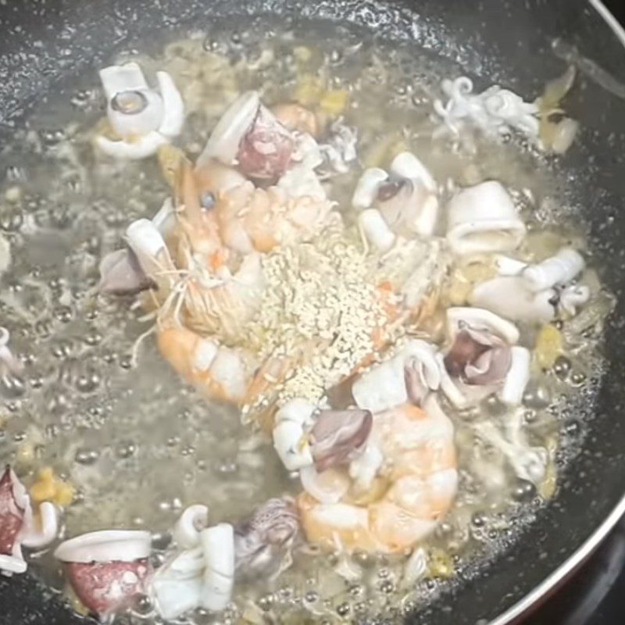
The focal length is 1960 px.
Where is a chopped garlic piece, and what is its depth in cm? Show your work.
Location: (548, 346)
Edge pixels: (544, 369), (552, 325)
Apparent span = √((552 - 544)² + (369 - 325)²) = 45 px
Actual span ≈ 1.5 cm
Depth = focal length · actual span / apparent span = 1960 · 1.5 / 45 = 65.3 cm
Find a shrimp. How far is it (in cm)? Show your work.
Location: (391, 485)
Edge pixels: (323, 546), (451, 424)
Apparent span = √((451 - 323)² + (546 - 424)²) = 177 px
Actual span ≈ 5.8 cm
Depth = focal length · actual span / apparent span = 1960 · 5.8 / 177 = 64.2 cm
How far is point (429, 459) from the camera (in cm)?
64.1
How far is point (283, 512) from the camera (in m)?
0.639
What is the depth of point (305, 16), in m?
0.755
